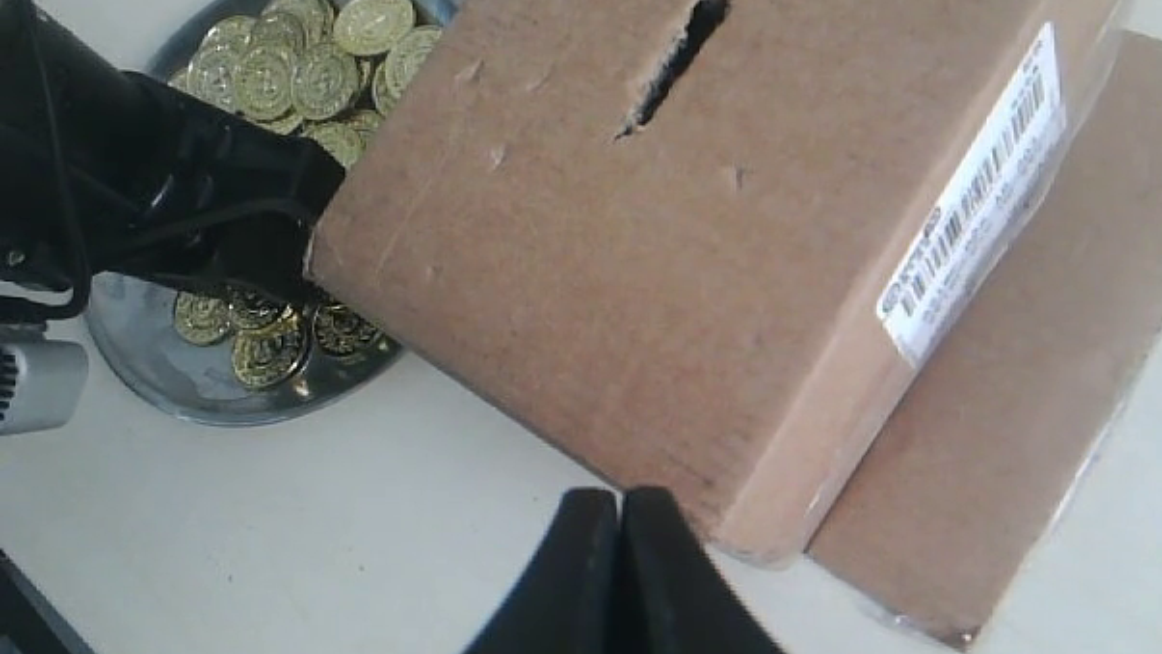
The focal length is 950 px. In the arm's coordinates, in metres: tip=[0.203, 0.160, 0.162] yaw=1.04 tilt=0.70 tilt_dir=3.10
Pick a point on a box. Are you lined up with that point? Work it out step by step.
Box: at (771, 255)
Where the gripper would land if it went straight down: (761, 545)
Offset right in the image ≈ 0.007 m
Offset up in the image ≈ 0.061 m
Image right, in the arm's axes = (cos(yaw), sin(yaw)) = (cos(1.04), sin(1.04)) = (0.506, 0.862)
Image up, in the arm's axes = (-sin(yaw), cos(yaw)) = (-0.862, 0.506)
Move = offset right × image right + offset up × image up = 0.007 × (0.506, 0.862) + 0.061 × (-0.862, 0.506) = (-0.049, 0.037) m
New position = tip + move = (0.203, 0.160) + (-0.049, 0.037) = (0.154, 0.197) m
Length of the move = √((-0.049)² + 0.037²) = 0.061 m
Lined up (within 0.02 m)? 0.061 ≥ 0.02, so no
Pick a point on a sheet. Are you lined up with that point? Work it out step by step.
Sheet: at (1041, 354)
Where the gripper would land if it went straight down: (761, 545)
Offset right in the image ≈ 0.065 m
Offset up in the image ≈ 0.055 m
Image right, in the arm's axes = (cos(yaw), sin(yaw)) = (cos(1.04), sin(1.04)) = (0.506, 0.862)
Image up, in the arm's axes = (-sin(yaw), cos(yaw)) = (-0.862, 0.506)
Move = offset right × image right + offset up × image up = 0.065 × (0.506, 0.862) + 0.055 × (-0.862, 0.506) = (-0.015, 0.084) m
New position = tip + move = (0.203, 0.160) + (-0.015, 0.084) = (0.188, 0.244) m
Length of the move = √((-0.015)² + 0.084²) = 0.085 m
Lined up (within 0.02 m)? 0.085 ≥ 0.02, so no
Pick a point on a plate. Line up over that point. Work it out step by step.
Plate: at (135, 354)
Where the gripper would land if it went straight down: (761, 545)
Offset right in the image ≈ -0.266 m
Offset up in the image ≈ 0.070 m
Image right, in the arm's axes = (cos(yaw), sin(yaw)) = (cos(1.04), sin(1.04)) = (0.506, 0.862)
Image up, in the arm's axes = (-sin(yaw), cos(yaw)) = (-0.862, 0.506)
Move = offset right × image right + offset up × image up = -0.266 × (0.506, 0.862) + 0.070 × (-0.862, 0.506) = (-0.195, -0.194) m
New position = tip + move = (0.203, 0.160) + (-0.195, -0.194) = (0.008, -0.034) m
Length of the move = √((-0.195)² + (-0.194)²) = 0.275 m
Lined up before the move (within 0.02 m)? 0.275 ≥ 0.02, so no
